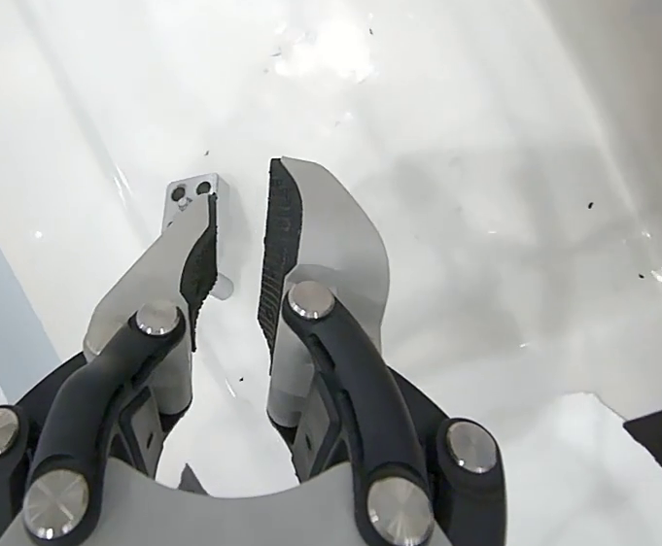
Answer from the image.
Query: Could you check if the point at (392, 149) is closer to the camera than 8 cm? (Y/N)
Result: N
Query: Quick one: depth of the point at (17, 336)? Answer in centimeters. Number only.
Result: 25.0
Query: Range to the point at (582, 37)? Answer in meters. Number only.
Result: 0.145
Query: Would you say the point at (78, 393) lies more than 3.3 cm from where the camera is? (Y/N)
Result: Y
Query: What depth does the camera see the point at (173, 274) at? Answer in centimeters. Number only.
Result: 9.6
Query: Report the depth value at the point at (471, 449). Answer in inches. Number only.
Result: 3.1
